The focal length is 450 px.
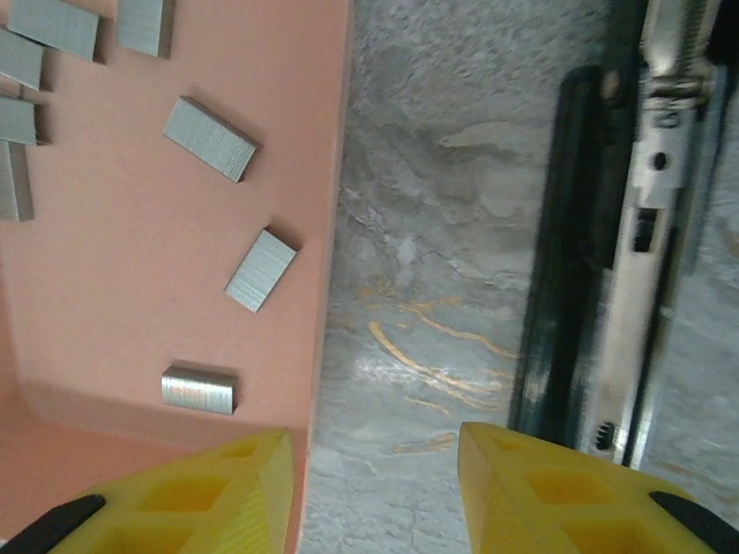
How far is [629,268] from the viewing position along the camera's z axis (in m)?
0.105

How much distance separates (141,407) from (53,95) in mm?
109

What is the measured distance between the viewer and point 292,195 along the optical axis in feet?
0.441

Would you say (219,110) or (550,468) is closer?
(550,468)

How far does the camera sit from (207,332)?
154mm

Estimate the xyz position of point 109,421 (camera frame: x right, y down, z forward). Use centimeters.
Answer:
(-10.0, 5.5, 17.1)

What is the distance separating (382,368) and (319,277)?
1.51 inches

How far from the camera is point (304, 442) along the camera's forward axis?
0.536 feet

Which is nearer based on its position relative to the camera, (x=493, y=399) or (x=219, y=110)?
(x=219, y=110)

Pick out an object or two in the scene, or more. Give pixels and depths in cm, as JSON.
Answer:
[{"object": "salmon-pink tray", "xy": [117, 313], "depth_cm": 15.6}, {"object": "staples", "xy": [262, 269], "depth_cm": 14.0}, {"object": "black stapler", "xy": [629, 231], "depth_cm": 10.3}]

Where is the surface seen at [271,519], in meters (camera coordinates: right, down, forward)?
(-0.017, 0.042, 0.077)

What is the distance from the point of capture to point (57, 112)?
0.136m

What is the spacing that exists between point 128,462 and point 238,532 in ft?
0.425

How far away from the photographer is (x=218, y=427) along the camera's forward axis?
0.166 m

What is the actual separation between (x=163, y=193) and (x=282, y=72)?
53 mm

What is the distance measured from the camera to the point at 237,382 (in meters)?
0.158

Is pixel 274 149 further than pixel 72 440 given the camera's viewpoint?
No

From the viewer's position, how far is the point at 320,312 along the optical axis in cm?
14.6
